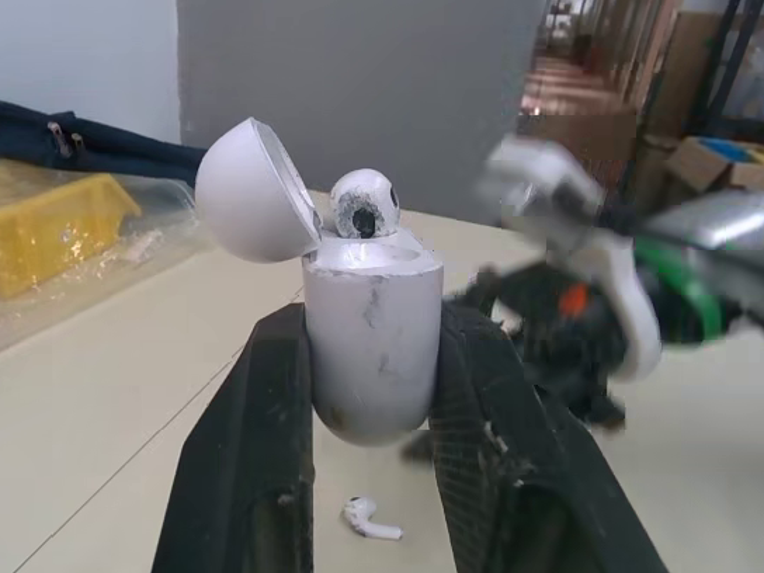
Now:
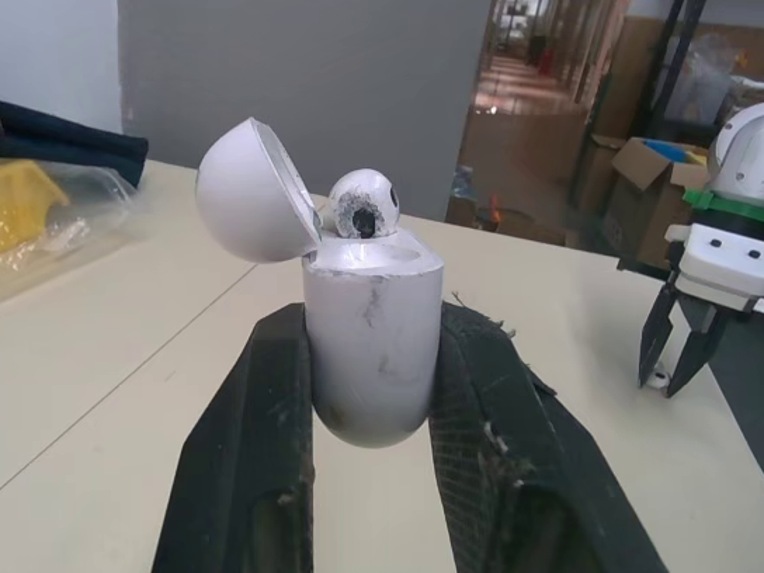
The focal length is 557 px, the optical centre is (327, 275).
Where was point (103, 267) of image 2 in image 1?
[179, 275]
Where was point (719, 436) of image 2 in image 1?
out of view
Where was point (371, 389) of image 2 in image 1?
moved
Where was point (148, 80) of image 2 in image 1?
[206, 94]
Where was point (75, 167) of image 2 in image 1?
[147, 180]
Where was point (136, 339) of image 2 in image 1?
[219, 343]
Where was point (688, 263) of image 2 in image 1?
moved
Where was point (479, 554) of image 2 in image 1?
on the gripper
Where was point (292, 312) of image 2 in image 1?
on the gripper
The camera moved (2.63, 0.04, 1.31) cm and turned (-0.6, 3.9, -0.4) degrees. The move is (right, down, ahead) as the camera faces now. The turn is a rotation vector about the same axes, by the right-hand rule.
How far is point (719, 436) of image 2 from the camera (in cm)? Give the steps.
Match in image 1: out of view, so can't triangulate
Estimated depth ≈ 33.7 cm
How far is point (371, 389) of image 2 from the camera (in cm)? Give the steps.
Match in image 1: it moved, so can't triangulate
Estimated depth ≈ 7.7 cm
